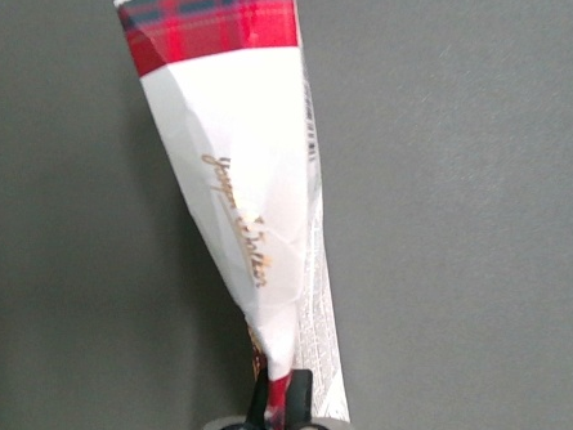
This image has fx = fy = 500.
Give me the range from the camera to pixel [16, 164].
0.228 meters

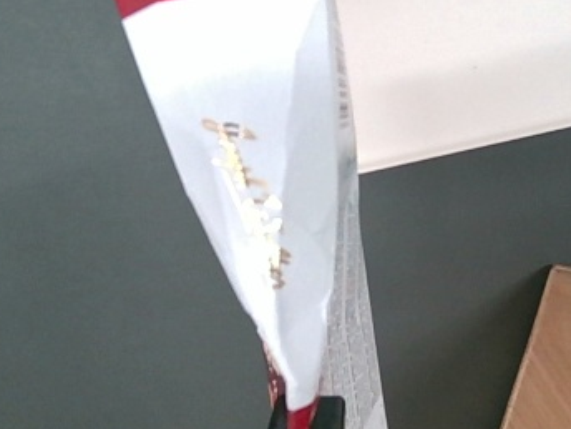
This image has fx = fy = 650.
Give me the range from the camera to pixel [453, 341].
0.536 meters

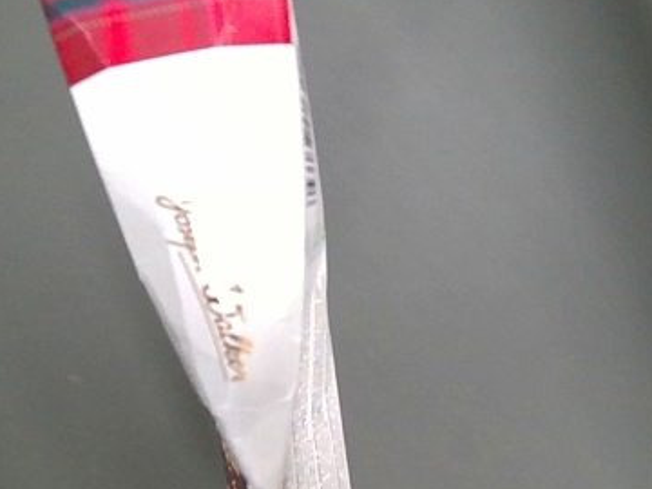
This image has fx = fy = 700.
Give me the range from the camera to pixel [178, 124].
0.126 meters

